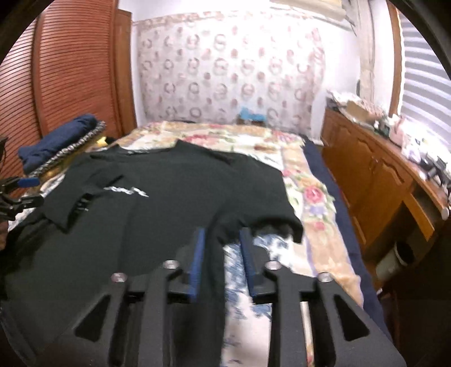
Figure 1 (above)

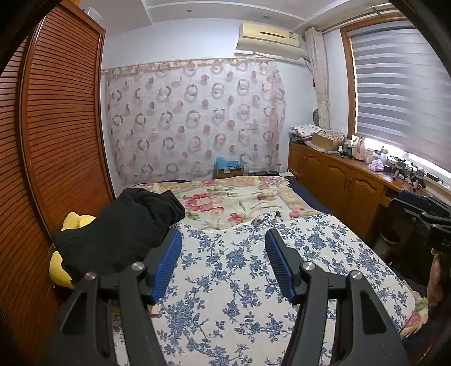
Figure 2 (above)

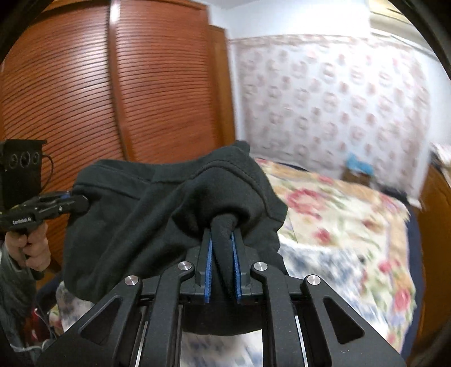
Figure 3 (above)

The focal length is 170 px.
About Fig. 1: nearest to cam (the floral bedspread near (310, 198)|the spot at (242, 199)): spot at (242, 199)
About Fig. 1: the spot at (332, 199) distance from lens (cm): 68.1
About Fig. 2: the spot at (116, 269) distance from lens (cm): 22.3
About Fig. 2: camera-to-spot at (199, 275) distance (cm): 32.8
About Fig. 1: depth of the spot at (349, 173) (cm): 121.1
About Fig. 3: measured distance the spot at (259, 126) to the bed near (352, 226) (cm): 169.1
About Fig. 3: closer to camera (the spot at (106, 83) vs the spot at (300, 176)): spot at (106, 83)
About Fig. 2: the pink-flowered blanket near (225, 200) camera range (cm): 121.9
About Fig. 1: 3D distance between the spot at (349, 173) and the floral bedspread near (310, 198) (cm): 90.9
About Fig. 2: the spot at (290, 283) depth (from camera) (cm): 6.8
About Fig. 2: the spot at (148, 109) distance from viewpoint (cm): 176.4
